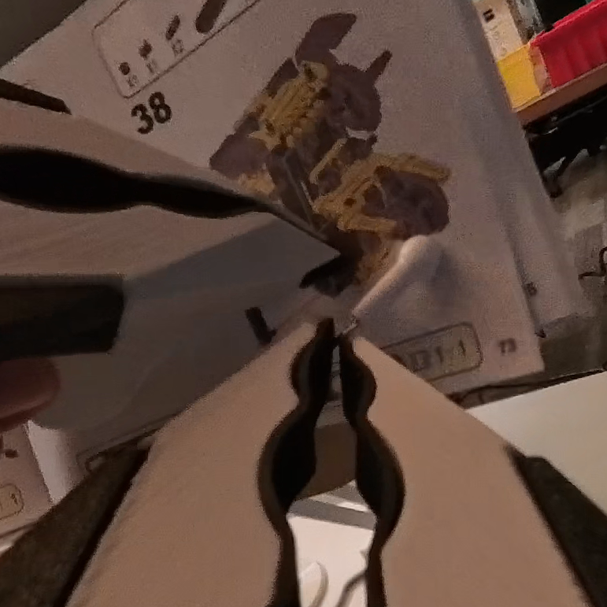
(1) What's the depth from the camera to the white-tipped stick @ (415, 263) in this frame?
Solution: 149 millimeters.
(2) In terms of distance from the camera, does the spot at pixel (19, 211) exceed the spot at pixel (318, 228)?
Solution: No.
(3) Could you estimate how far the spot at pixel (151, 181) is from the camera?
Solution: 139 millimeters.
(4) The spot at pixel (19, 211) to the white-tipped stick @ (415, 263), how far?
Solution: 82 millimeters.
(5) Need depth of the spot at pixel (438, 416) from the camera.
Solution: 101 millimeters.
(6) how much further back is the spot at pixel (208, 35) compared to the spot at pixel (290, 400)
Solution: 66 millimeters.
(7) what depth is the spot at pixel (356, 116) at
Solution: 157 millimeters.
